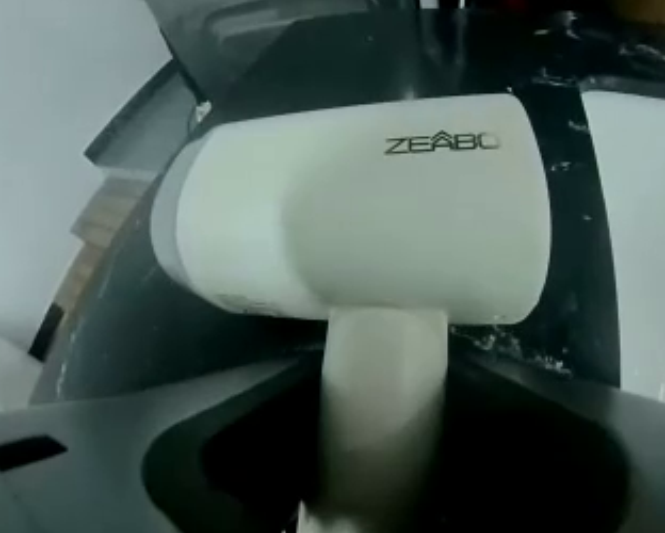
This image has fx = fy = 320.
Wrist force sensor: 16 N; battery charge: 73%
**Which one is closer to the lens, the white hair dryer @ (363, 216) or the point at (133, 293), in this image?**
The white hair dryer @ (363, 216).

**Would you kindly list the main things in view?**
Hair dryer, dark surface, gripper jaws

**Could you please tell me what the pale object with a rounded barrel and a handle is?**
A hair dryer

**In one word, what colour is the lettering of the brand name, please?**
Black

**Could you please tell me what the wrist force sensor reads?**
The wrist force sensor reads 16 N.

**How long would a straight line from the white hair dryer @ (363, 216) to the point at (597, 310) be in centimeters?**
10.9cm.

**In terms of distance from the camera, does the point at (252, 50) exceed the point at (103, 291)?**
Yes.

